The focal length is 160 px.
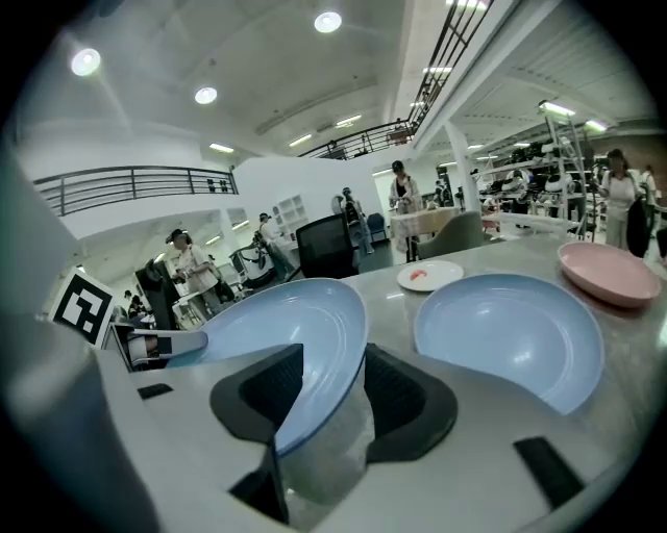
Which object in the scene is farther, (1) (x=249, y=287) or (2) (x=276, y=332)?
(1) (x=249, y=287)

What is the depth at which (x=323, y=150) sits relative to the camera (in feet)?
15.28

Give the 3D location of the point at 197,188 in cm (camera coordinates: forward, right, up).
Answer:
(297.6, -348.7, 201.4)

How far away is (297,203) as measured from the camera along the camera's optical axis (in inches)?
149.37

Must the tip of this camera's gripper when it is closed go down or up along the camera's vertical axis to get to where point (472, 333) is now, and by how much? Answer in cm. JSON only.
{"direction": "down", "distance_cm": 3.4}

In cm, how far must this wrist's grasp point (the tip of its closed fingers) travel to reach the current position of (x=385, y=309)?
21.0

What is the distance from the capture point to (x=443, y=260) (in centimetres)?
35.8

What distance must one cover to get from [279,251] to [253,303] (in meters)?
3.73

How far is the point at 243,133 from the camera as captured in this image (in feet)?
14.20

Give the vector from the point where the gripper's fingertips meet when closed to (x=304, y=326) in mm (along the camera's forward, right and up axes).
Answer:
(48, -24, -6)

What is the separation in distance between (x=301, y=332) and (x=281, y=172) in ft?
14.80

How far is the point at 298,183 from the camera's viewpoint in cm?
365.7

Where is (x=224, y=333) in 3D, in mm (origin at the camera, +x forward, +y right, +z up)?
(156, -131, -77)

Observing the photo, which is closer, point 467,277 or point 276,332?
point 276,332

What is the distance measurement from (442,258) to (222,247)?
259.90 inches

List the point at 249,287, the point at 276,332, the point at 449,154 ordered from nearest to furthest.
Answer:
1. the point at 276,332
2. the point at 249,287
3. the point at 449,154

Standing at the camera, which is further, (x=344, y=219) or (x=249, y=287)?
(x=249, y=287)

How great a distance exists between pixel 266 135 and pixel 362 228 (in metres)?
6.28

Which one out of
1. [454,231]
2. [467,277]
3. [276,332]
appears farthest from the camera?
[454,231]

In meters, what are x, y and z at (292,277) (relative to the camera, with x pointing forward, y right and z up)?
(1.133, -0.316, -0.067)

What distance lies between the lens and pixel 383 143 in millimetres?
4418

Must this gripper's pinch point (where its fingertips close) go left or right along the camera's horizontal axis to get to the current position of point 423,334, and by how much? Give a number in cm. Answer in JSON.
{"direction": "right", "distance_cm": 12.0}

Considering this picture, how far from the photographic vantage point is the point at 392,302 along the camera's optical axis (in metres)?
0.30

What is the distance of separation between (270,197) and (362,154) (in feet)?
11.24

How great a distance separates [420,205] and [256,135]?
277.44 inches

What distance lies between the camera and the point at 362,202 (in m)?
3.69

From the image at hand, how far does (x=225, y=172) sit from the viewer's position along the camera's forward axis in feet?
12.12
